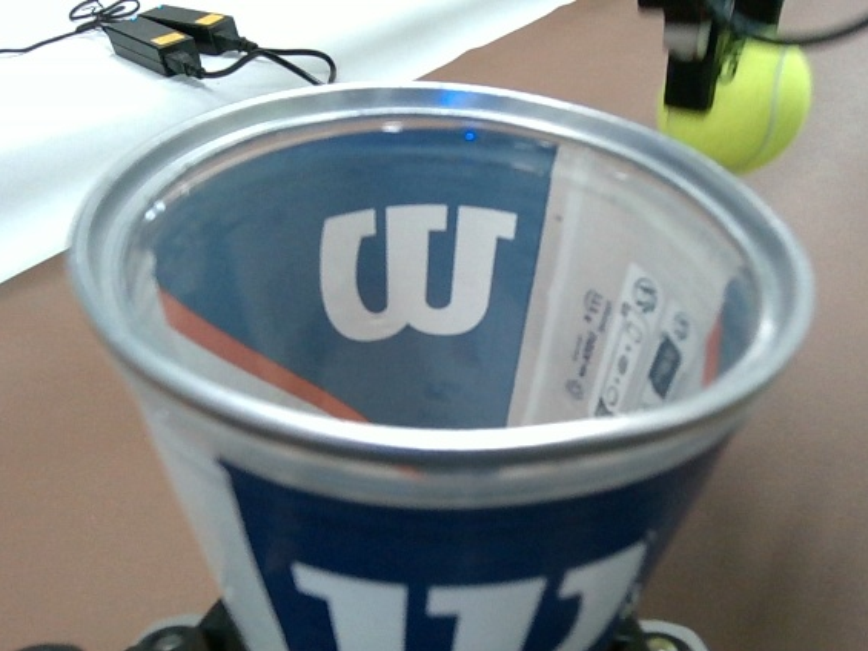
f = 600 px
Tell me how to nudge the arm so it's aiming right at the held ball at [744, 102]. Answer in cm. Right: 13.0 cm, up: 17.3 cm
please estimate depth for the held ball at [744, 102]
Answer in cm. 25.8 cm
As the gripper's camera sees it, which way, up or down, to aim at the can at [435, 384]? Up
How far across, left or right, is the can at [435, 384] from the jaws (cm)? Right: 0.1 cm
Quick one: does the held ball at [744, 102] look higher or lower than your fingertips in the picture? Higher
